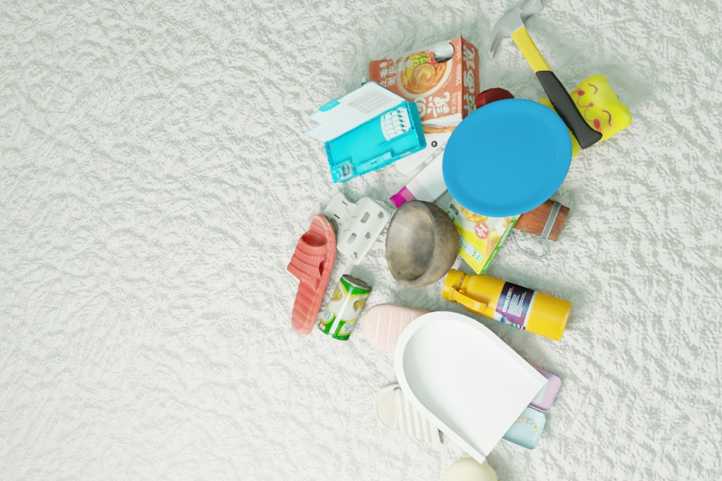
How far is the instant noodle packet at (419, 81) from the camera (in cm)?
118.2
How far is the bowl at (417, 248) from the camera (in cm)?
114.4
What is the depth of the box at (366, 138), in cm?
116.0
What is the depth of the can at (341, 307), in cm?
121.6
